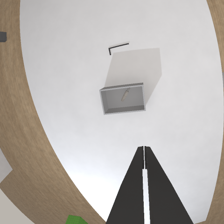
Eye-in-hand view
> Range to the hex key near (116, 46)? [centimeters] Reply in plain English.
The camera sees the hex key near (116, 46) at a depth of 31.1 centimeters.
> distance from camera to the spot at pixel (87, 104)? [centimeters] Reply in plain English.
The spot at pixel (87, 104) has a depth from the camera of 38.2 centimeters.
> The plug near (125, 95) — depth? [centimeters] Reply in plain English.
The distance between the lens and the plug near (125, 95) is 33.7 centimeters.
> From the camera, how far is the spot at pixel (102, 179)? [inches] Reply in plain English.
The spot at pixel (102, 179) lies at roughly 18.7 inches from the camera.
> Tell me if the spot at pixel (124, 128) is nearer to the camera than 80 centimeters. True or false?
true
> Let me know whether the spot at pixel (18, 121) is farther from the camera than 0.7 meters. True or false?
true
